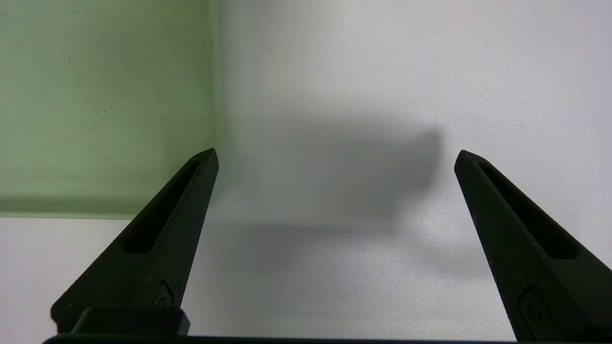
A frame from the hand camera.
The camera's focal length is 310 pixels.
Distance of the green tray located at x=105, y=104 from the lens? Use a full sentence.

From the look of it, the green tray located at x=105, y=104 is 5.8 inches from the camera.

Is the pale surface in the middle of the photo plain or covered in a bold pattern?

It is plain, with no bold pattern on it.

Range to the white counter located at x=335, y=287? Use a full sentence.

In camera coordinates, the white counter located at x=335, y=287 has a depth of 6.3 inches.

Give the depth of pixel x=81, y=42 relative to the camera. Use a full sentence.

Measured from the camera, pixel x=81, y=42 is 5.6 inches away.

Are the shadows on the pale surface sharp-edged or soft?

The shadows are soft, with blurry edges.

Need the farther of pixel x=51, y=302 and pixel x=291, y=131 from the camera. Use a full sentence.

Between pixel x=51, y=302 and pixel x=291, y=131, the one lying at greater depth is pixel x=51, y=302.

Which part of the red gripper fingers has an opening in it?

The gripper fingers are black, not red, and each has an elongated opening along its length.

